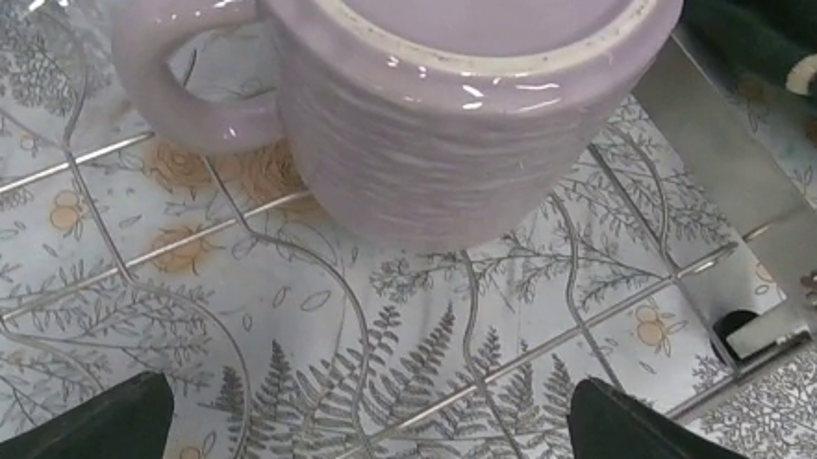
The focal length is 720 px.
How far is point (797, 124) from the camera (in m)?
0.321
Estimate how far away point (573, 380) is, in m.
0.267
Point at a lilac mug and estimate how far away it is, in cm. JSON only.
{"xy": [467, 6], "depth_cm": 15.1}
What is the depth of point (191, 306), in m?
0.262
